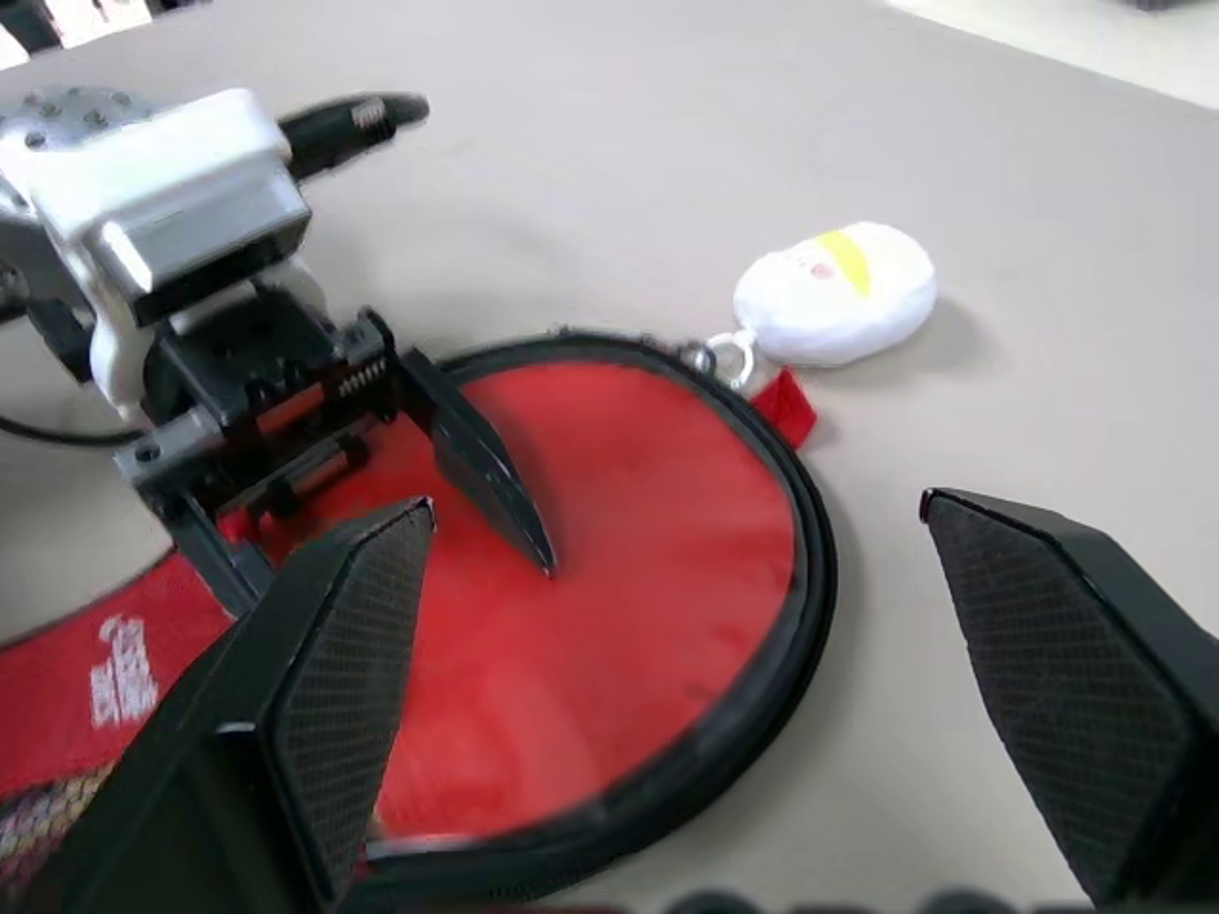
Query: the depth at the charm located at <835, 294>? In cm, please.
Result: The camera is 25.7cm from the charm located at <835, 294>.
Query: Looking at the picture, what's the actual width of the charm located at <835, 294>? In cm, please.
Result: Approximately 4.5cm.
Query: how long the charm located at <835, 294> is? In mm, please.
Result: 65mm or so.
